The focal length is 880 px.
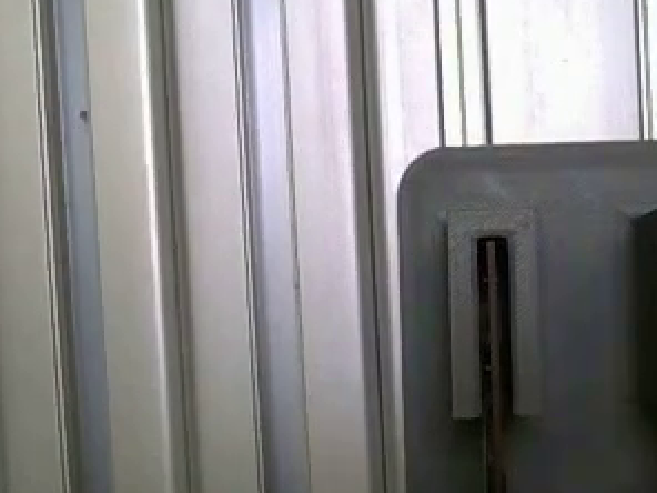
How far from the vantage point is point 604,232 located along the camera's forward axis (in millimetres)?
162

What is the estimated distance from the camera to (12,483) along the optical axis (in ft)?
0.58

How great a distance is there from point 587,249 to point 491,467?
4.4 centimetres

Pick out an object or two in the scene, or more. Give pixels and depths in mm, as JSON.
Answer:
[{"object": "aluminium table", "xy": [47, 254], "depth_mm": 180}, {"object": "ram", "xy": [493, 454], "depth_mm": 155}]

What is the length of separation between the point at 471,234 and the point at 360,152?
33 mm

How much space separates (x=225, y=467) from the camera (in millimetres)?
172

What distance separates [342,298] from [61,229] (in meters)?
0.06

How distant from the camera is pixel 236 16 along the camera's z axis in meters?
0.18

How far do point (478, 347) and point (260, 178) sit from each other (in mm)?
56

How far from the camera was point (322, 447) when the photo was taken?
170 mm

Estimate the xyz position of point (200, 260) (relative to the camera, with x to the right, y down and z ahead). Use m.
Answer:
(-0.025, 0.003, 0.176)

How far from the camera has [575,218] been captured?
16.3cm

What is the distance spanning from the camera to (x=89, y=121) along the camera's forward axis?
181 millimetres

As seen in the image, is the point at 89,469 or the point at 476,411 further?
the point at 89,469

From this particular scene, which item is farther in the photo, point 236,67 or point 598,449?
point 236,67

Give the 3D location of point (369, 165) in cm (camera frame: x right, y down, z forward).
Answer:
(0.8, -1.5, 17.4)

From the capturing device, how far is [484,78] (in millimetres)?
172

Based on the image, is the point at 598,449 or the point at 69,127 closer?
the point at 598,449
